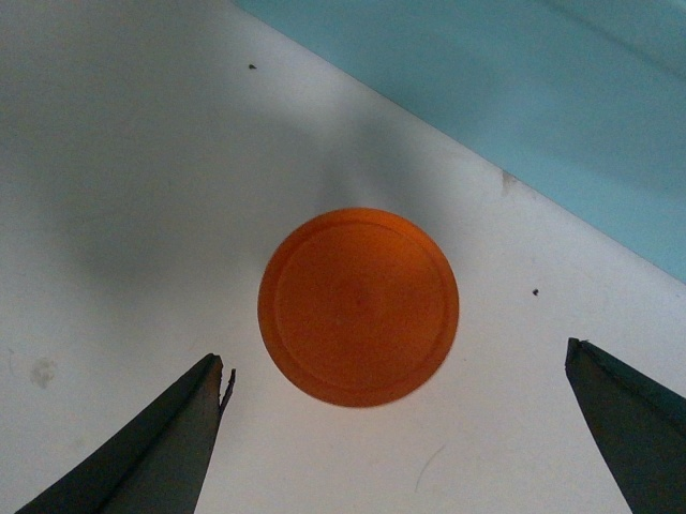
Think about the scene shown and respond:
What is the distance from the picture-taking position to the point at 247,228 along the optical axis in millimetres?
184

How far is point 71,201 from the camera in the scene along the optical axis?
0.184 meters

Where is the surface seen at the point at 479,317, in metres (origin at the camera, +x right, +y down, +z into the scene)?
(0.058, 0.023, 0.180)

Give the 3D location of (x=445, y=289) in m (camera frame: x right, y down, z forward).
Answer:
(0.024, 0.006, 0.099)

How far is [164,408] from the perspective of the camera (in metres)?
0.080

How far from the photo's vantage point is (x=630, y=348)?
17.9 centimetres

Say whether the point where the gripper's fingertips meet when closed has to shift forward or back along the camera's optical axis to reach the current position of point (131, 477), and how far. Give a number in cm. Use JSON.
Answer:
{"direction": "back", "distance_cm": 3.5}

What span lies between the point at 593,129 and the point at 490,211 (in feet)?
0.207

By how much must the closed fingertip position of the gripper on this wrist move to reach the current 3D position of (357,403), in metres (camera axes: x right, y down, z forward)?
(-0.005, 0.009, -0.005)

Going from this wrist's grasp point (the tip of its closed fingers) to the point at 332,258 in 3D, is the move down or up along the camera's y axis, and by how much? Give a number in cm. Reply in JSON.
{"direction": "up", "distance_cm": 2.3}

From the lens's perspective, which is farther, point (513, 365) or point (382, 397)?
point (513, 365)

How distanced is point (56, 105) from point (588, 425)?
0.776ft

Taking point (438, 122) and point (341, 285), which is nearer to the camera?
point (341, 285)

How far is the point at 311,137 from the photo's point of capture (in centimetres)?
19.5

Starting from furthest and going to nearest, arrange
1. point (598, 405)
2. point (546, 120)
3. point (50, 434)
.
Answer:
point (50, 434) → point (546, 120) → point (598, 405)

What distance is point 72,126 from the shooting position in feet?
0.626

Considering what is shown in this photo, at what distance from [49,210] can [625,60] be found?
8.38 inches

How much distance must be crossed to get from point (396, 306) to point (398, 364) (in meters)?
0.013

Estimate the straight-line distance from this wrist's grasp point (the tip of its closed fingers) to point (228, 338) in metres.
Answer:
0.092

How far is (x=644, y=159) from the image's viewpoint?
0.422ft

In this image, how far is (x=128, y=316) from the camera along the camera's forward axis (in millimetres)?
175

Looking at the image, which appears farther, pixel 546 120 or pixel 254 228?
pixel 254 228

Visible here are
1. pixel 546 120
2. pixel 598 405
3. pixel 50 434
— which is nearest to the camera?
pixel 598 405

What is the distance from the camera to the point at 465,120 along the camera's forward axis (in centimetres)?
16.7

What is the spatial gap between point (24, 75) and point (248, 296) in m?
0.149

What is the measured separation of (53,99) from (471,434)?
23.5cm

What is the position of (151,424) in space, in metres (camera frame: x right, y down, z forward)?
(-0.034, 0.029, 0.076)
